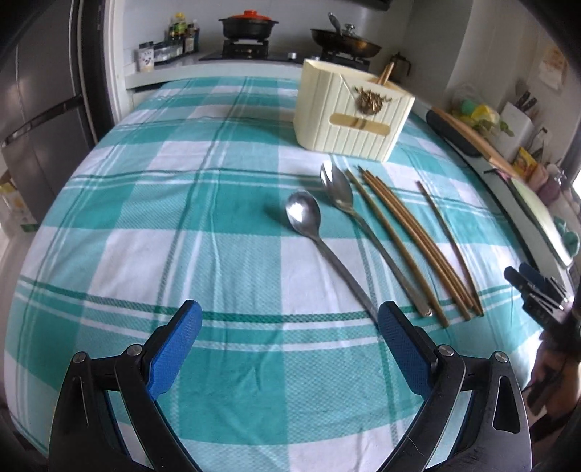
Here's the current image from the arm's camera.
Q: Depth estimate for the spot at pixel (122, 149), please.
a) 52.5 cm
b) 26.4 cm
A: b
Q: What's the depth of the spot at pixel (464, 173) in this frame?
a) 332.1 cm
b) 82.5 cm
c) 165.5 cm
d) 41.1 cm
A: d
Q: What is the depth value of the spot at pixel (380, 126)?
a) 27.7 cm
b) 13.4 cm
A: a
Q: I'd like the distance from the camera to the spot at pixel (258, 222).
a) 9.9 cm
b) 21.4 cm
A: b
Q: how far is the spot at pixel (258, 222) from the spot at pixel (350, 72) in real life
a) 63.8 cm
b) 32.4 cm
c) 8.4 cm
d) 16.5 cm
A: b
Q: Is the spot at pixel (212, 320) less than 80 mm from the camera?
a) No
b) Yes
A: a
